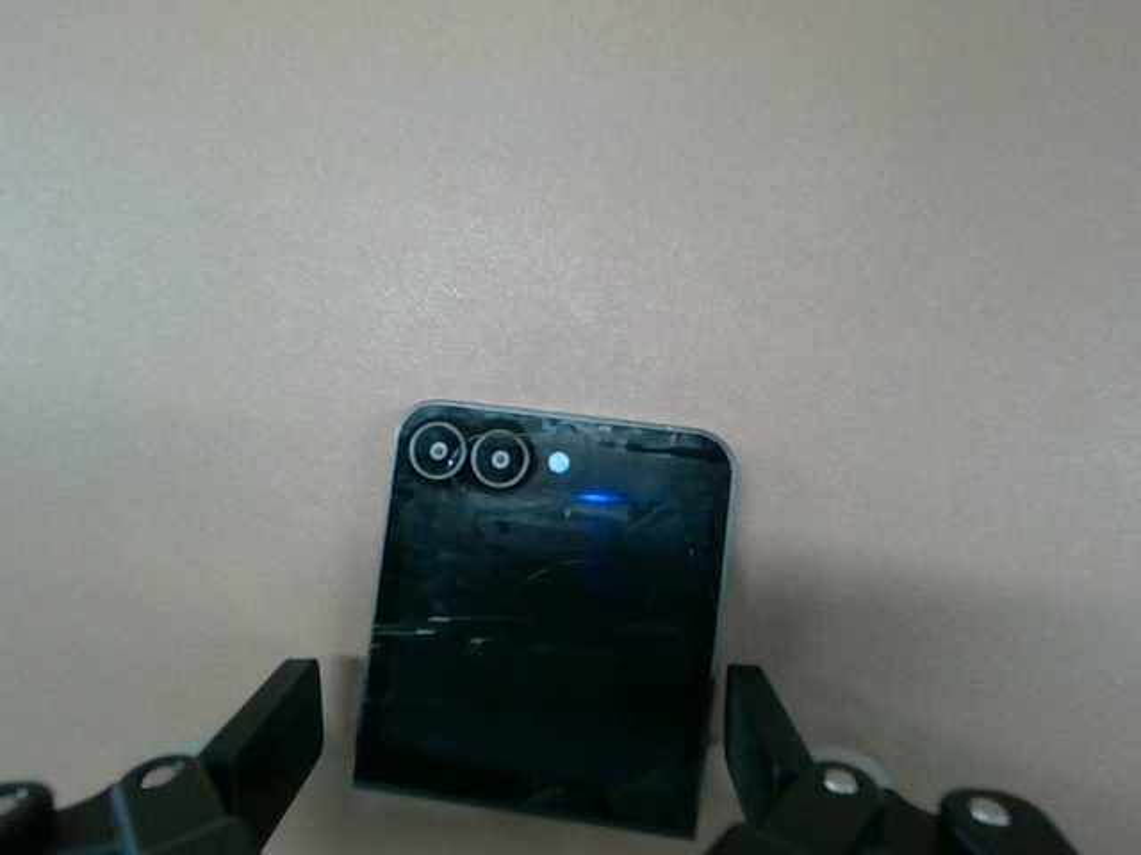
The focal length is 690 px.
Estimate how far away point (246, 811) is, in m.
0.12
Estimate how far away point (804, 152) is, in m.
0.16
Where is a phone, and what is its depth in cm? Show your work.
Location: (557, 556)
Opposite edges: (523, 809), (572, 416)
Size in pixels = sqrt((572 - 523)**2 + (809 - 416)**2) = 396 px
Real size ~ 8.2 cm
Distance from the camera = focal length * real size / size in pixels = 690 * 8.2 / 396 = 14.3 cm
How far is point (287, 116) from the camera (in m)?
0.17
